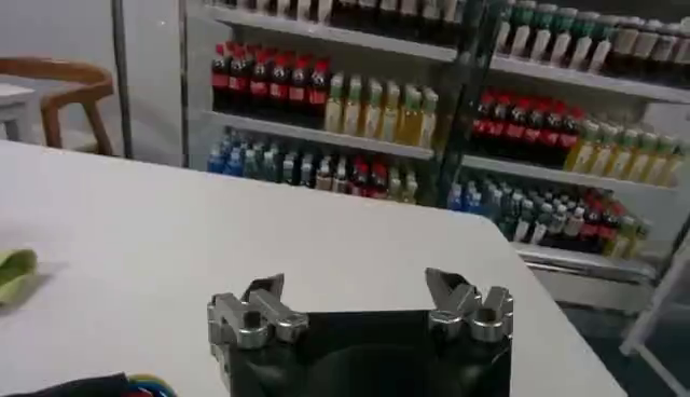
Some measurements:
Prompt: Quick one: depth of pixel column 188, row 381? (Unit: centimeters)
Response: Approx. 28.8 centimeters

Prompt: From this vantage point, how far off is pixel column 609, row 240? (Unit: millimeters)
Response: Approx. 1502 millimeters

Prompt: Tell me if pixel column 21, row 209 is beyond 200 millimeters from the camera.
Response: Yes

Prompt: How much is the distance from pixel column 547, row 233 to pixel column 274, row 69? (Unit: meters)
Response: Approx. 1.282 meters

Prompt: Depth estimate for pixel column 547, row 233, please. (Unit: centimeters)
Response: Approx. 149.6 centimeters

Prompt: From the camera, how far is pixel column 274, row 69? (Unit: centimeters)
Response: Approx. 130.1 centimeters

